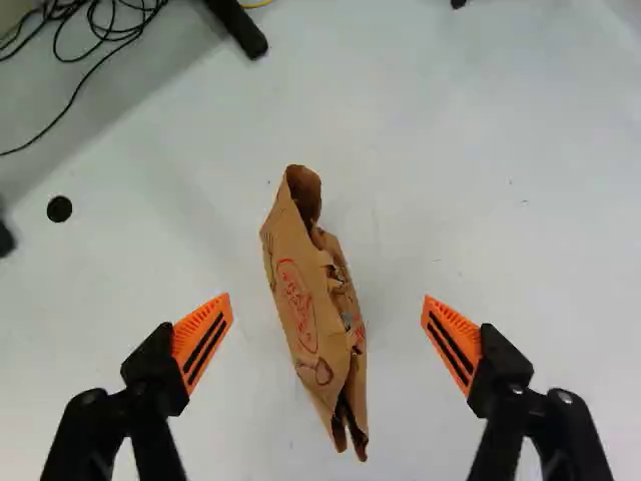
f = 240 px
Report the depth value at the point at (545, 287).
Looking through the camera, the point at (545, 287) is about 25.1 inches away.

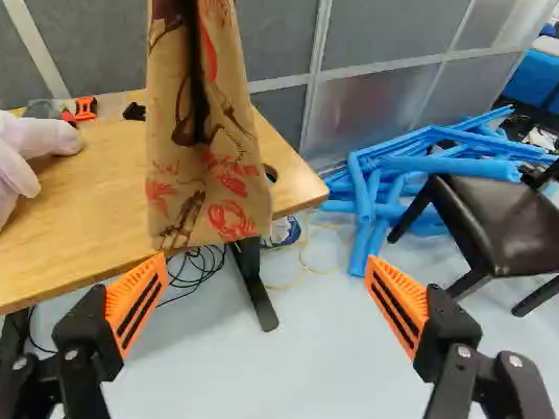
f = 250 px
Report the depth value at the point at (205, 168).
Looking through the camera, the point at (205, 168) is about 11.9 inches away.

